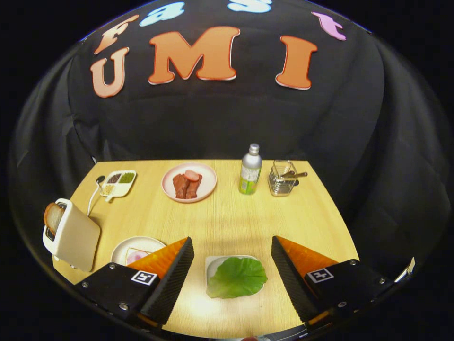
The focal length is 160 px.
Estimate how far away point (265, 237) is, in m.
0.408
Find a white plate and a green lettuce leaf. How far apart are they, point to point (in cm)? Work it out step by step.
White plate: pixel (197, 167), depth ~ 64.3 cm
Green lettuce leaf: pixel (238, 281), depth ~ 22.1 cm
Gap across the image ~ 30.5 cm
Depth gap = 64.3 - 22.1 = 42.2 cm
Distance = sqrt(gap across the image**2 + depth gap**2) = sqrt(30.5**2 + 42.2**2) = 52.1 cm
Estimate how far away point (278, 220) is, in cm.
45.6
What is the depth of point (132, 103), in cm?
54.5
